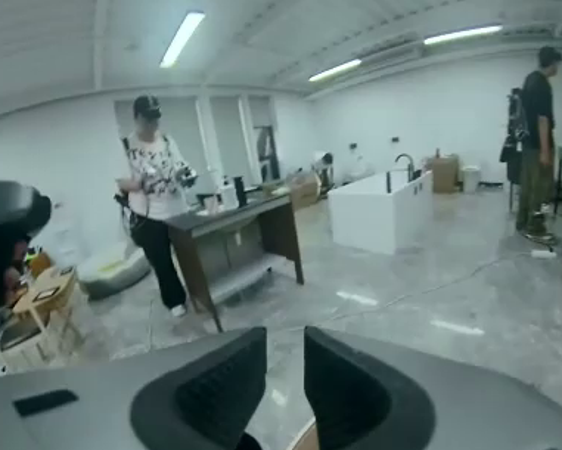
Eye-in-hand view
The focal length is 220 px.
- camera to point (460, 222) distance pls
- 2.135 metres from the camera.
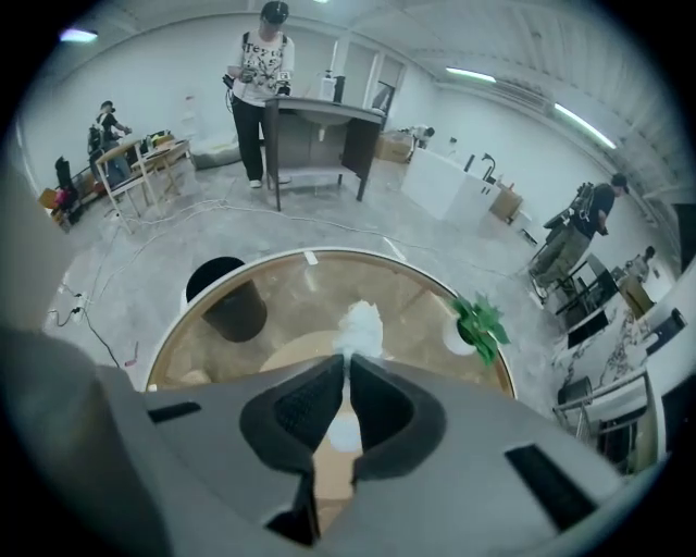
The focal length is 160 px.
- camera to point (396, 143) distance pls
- 2.693 metres from the camera.
